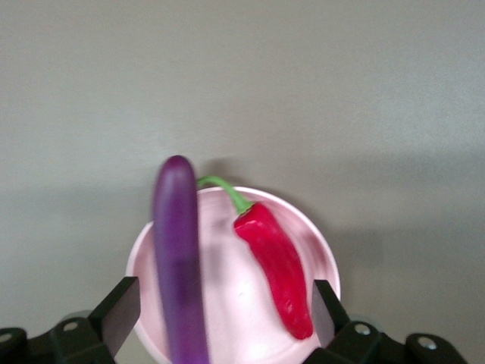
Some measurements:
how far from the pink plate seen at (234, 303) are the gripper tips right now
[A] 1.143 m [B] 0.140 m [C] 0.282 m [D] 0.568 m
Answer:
B
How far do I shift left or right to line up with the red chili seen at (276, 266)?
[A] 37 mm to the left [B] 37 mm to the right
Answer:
B
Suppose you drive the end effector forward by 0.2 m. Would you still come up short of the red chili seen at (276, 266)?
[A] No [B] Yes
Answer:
A
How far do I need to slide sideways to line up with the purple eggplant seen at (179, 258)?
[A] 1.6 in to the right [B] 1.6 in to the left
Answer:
B
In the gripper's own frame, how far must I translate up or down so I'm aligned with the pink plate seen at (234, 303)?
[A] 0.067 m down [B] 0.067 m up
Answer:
A
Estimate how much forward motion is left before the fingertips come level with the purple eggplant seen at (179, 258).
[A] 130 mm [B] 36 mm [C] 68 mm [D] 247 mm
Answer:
C
